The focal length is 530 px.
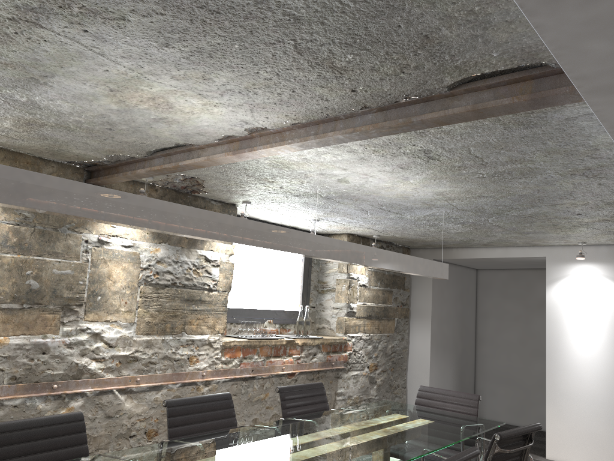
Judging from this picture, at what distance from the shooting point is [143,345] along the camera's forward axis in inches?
142

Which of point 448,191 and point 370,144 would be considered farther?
point 448,191

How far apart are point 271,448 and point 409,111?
165 cm

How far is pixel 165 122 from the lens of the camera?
2371 millimetres

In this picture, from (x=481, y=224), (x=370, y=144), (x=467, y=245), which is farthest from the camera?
(x=467, y=245)

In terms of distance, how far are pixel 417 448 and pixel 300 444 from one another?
59 cm

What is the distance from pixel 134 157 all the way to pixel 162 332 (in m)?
1.33

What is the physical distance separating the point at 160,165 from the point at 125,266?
0.99 meters

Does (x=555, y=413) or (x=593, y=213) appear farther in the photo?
(x=555, y=413)

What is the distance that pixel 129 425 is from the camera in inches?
139

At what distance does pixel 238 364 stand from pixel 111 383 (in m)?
1.13

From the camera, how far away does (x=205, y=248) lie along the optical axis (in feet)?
13.4

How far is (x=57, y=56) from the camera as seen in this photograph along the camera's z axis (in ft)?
5.77

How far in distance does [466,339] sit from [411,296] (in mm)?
1212

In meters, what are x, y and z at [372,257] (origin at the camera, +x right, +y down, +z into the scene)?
(0.38, 0.16, 3.07)

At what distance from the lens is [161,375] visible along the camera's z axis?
12.1 ft

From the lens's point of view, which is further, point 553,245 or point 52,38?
point 553,245

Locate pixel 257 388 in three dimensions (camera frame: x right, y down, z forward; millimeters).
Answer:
(-412, 1311, 4429)

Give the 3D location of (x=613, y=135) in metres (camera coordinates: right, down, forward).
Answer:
(1.03, -0.32, 1.78)

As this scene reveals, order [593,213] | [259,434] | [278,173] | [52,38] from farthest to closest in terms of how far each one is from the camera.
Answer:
[593,213], [278,173], [259,434], [52,38]

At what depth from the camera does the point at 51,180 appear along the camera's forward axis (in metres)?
1.66

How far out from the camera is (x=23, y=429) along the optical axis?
2222 mm

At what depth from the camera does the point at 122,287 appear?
3514 mm
